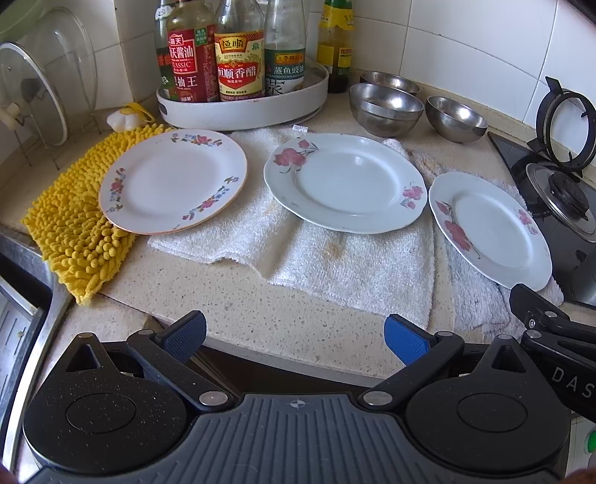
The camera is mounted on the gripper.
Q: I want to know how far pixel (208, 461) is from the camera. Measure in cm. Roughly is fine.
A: 4 centimeters
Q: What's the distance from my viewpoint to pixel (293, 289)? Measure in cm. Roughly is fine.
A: 22 centimeters
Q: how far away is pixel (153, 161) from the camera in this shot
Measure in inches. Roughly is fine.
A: 11 inches
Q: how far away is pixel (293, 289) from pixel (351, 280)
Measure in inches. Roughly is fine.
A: 2 inches
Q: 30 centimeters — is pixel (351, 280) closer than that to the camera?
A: Yep
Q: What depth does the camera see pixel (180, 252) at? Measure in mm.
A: 228 millimeters
